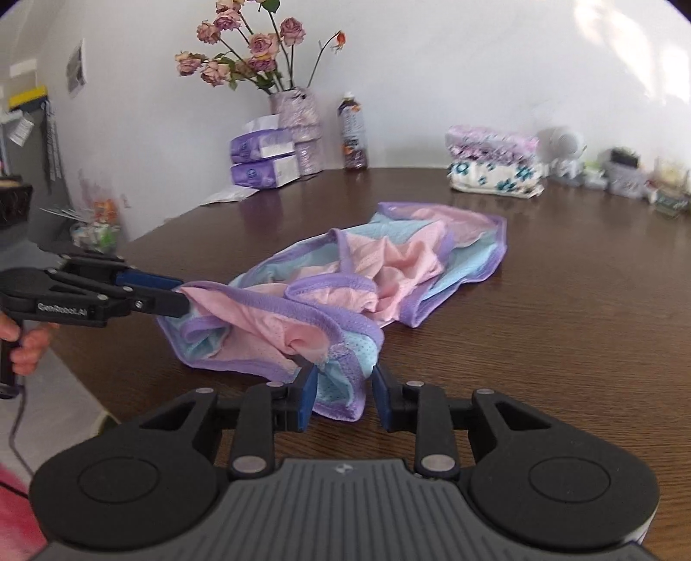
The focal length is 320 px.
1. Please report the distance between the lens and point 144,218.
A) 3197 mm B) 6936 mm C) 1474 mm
C
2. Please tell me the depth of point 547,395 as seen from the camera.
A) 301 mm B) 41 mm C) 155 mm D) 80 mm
C
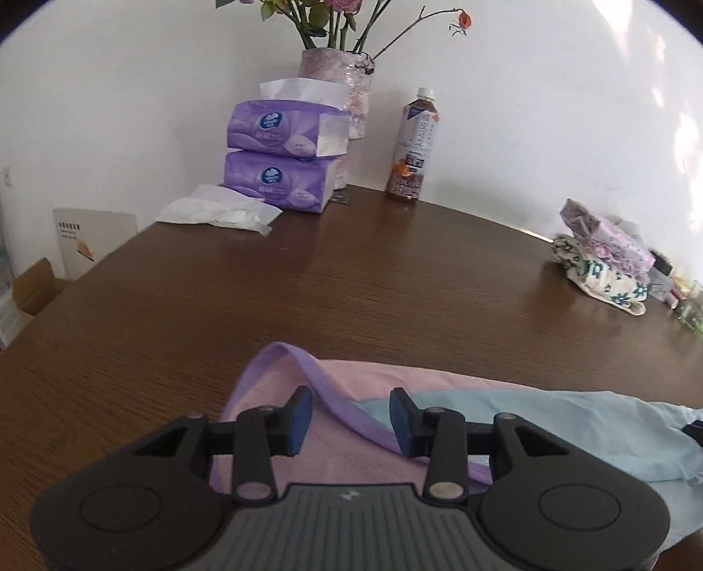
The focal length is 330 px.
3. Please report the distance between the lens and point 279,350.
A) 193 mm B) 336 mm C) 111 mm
A
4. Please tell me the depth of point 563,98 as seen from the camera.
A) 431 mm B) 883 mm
A
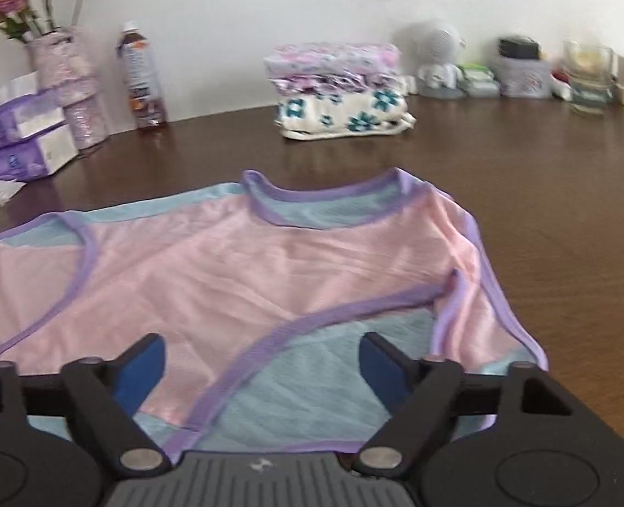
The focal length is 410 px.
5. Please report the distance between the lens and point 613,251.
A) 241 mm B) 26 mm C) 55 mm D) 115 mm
A
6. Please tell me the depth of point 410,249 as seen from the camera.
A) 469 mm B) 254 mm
B
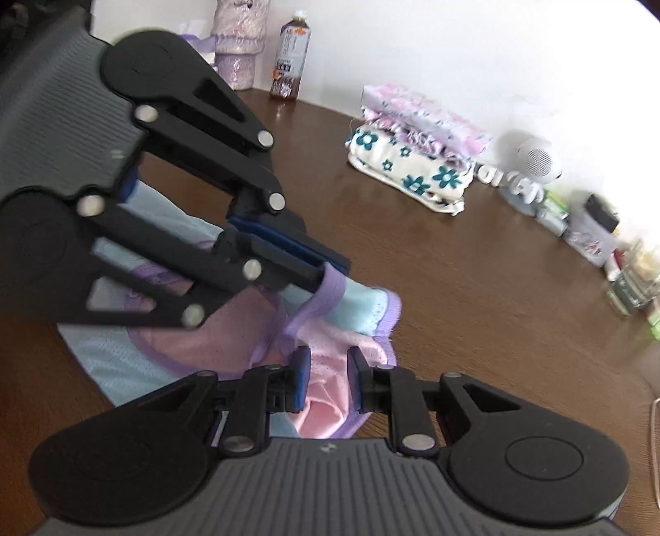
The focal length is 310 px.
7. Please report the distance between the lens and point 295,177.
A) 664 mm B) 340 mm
B
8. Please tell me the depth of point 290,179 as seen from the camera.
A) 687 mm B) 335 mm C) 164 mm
B
